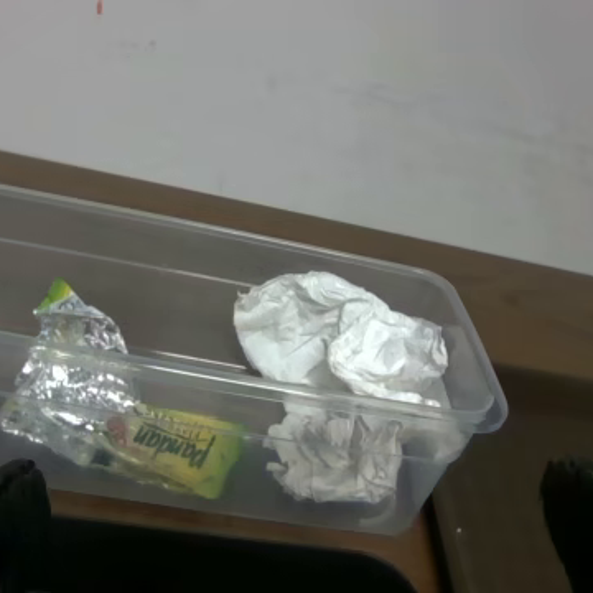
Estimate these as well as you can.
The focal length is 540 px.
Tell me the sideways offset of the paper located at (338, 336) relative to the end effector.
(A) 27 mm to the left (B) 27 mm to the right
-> B
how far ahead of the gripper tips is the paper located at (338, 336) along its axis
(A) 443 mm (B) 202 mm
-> B
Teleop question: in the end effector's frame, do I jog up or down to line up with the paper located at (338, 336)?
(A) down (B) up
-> A
